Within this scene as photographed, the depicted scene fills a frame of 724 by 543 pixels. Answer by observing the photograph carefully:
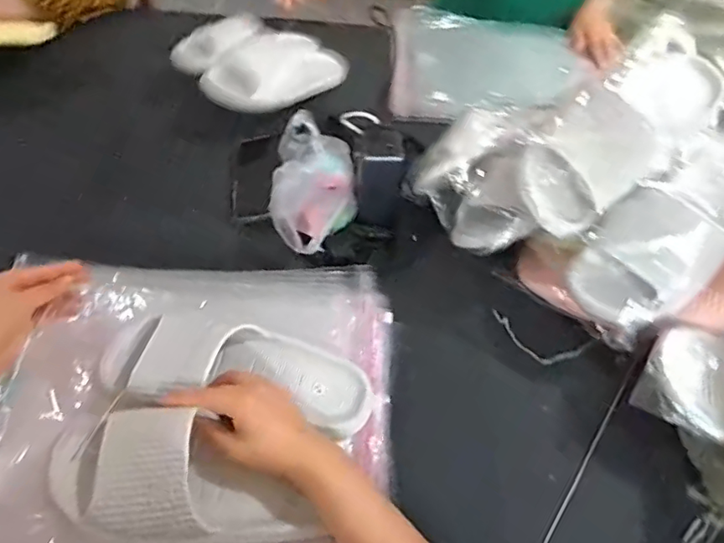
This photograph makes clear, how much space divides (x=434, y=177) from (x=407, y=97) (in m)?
0.267

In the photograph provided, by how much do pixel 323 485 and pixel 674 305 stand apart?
0.390 meters

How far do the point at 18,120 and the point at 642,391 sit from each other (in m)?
0.984

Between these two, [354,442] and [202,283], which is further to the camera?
[202,283]

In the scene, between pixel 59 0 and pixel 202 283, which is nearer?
pixel 202 283

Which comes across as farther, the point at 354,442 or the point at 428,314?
the point at 428,314

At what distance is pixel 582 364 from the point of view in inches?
24.32

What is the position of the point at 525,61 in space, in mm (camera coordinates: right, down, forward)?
(315, -404, 1049)

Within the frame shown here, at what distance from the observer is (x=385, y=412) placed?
22.33 inches

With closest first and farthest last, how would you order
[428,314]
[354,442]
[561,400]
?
[354,442]
[561,400]
[428,314]

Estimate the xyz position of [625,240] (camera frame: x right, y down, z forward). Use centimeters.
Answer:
(26.8, -3.2, 56.0)

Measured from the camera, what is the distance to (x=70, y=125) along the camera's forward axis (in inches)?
35.71

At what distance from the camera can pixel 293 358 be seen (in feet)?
1.888

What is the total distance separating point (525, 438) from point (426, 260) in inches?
9.51

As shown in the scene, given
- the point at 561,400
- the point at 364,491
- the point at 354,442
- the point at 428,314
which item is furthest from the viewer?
the point at 428,314

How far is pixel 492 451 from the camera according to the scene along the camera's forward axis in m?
0.574

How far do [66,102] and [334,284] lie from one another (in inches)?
24.52

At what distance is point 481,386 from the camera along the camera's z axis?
62.0cm

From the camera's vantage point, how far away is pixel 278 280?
63.8 centimetres

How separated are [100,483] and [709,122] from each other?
28.65 inches

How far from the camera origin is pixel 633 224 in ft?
1.829

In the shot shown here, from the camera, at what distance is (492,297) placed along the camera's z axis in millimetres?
669

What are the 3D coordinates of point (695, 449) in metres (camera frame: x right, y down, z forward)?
(0.324, 0.174, 0.539)
